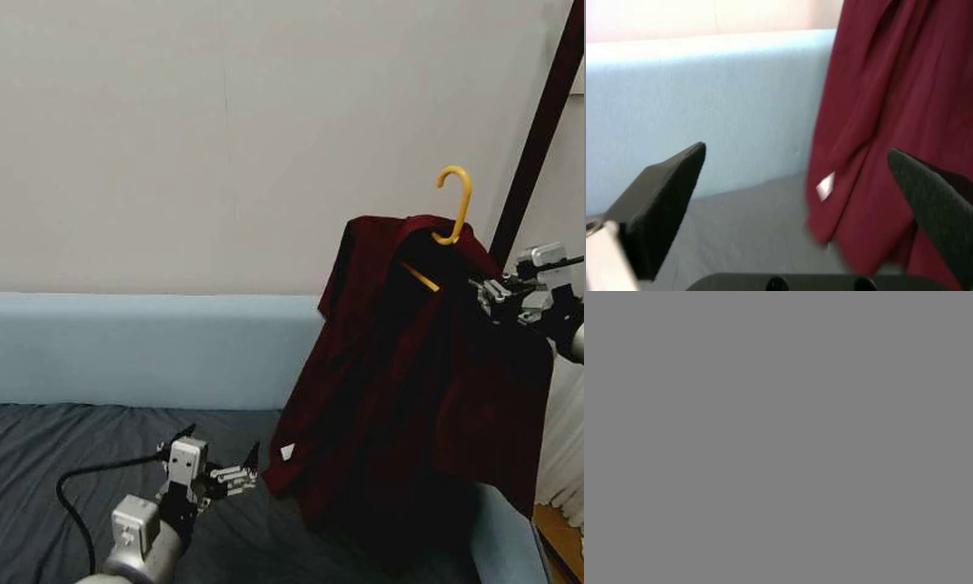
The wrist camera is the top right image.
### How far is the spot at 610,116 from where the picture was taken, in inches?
Looks like 21.3 in.

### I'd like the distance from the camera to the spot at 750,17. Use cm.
The depth is 64.7 cm.

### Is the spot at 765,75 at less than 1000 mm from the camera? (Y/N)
Y

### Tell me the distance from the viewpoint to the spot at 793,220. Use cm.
The depth is 59.7 cm.

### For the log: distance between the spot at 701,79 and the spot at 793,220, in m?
Around 0.416 m.

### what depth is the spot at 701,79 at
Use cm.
The spot at 701,79 sits about 57.0 cm away.

